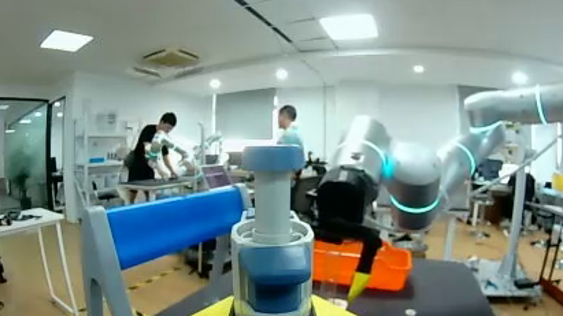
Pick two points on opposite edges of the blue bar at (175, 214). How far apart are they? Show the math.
Physical size ~ 6.6 cm
Edge pixels: (171, 197), (184, 246)
Apparent size = sqrt((184 - 171)**2 + (246 - 197)**2) = 51 px
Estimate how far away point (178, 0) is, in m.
2.304
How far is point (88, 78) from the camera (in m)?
4.002
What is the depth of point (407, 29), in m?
2.822
